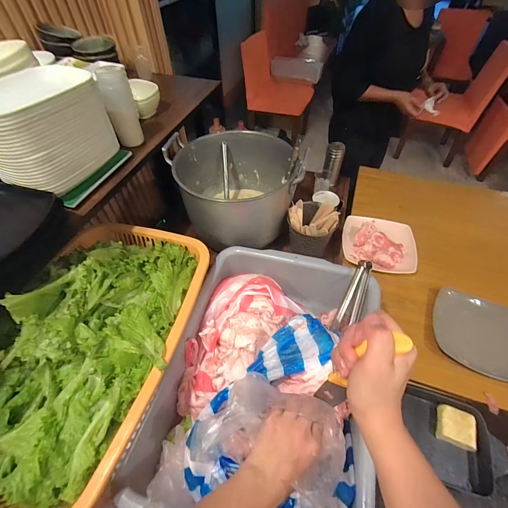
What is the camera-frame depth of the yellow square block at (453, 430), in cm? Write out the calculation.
Edge pixels: (439, 405), (475, 451)
True size parallel to the image plane ≈ 11.5 cm
Size in the image = √((475 - 439)² + (451 - 405)²) = 58 px
Focal length ≈ 280 px
Depth = focal length · true size / size in the image = 280 · 11.5 / 58 = 55.5 cm
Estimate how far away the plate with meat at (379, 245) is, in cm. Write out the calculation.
Edge pixels: (342, 246), (416, 246)
True size parallel to the image plane ≈ 22.4 cm
Size in the image = 416 - 342 = 74 px
Depth = focal length · true size / size in the image = 280 · 22.4 / 74 = 84.8 cm
